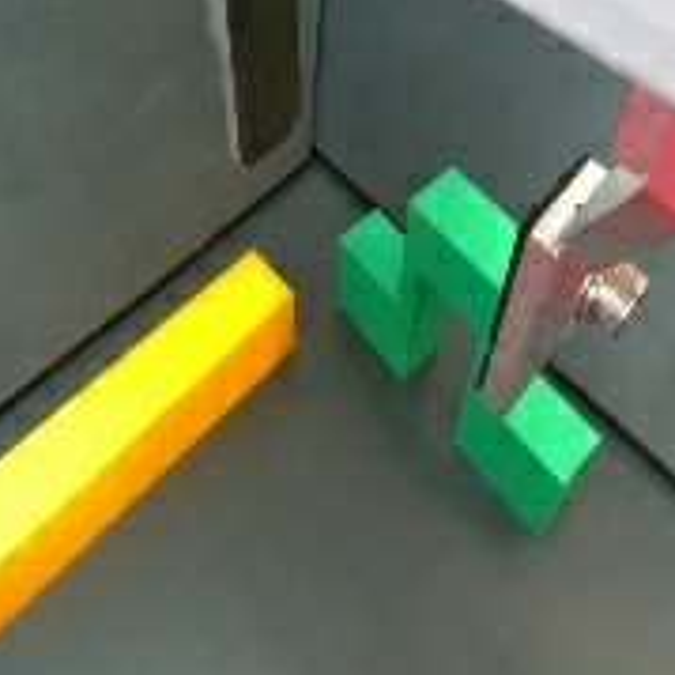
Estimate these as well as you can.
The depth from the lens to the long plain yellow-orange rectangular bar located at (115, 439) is 28.8 cm.
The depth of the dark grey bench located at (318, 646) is 27.7 cm.
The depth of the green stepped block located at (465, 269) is 26.7 cm.
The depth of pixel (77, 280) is 35.1 cm.
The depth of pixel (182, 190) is 38.3 cm.
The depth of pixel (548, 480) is 27.8 cm.
